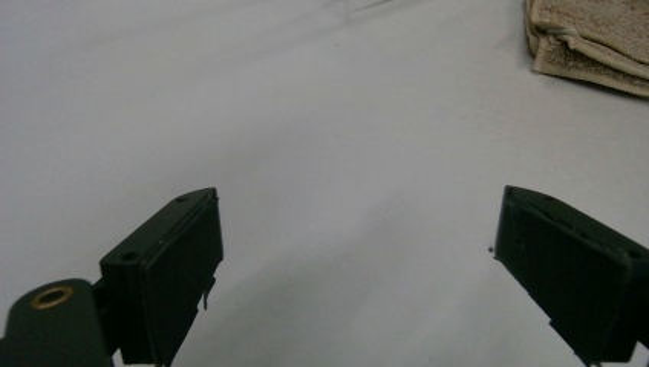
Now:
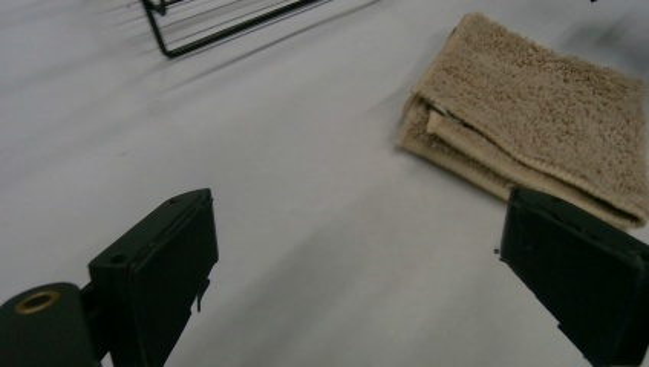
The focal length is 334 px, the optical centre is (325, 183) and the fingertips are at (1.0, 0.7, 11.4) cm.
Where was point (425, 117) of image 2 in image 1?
[559, 44]
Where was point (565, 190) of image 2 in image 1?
out of view
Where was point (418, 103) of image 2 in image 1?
[544, 31]
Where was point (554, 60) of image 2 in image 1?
out of view
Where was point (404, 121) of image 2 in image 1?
[538, 50]
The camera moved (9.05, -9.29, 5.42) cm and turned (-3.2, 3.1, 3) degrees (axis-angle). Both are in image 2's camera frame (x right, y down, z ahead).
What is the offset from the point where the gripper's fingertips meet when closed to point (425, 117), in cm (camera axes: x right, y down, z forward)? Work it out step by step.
Same point in image 1: (559, 44)
Lens distortion: small
Without the rotation = (559, 44) rotated by (3.2, -3.1, -3) degrees = (531, 15)
Shift in x = 531 - 425 = 106 px
Pixels from centre = 531 - 325 = 206 px
Depth = (focal length * move right - pixels from centre * move ahead) / shift = (334 * 9.05 - 206 * 5.42) / 106 = (3022.7 - 1116.52) / 106 = 1906.18 / 106 = 18.0 cm
Right of the camera = (x - centre x) * depth / focal length = (425 - 325) * 18.0 / 334 = 5.4 cm
Down from the camera = (y - centre y) * depth / focal length = (117 - 183) * 18.0 / 334 = -3.6 cm
Offset = (right, down, depth) - fingertips = (5.4, -3.6, 18.0) - (1.0, 0.7, 11.4) = (4.4, -4.3, 6.6) cm
Between the fingers? no
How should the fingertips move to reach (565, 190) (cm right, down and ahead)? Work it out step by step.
Same point in image 1: out of view, so can't triangulate
Estimated depth ~ 16.6 cm
Right of the camera ~ 12.1 cm
Down from the camera ~ 0.3 cm
Offset = (right, down, depth) - fingertips = (12.1, 0.3, 16.6) - (1.0, 0.7, 11.4) = (11.1, -0.4, 5.2) cm
Between the fingers? no
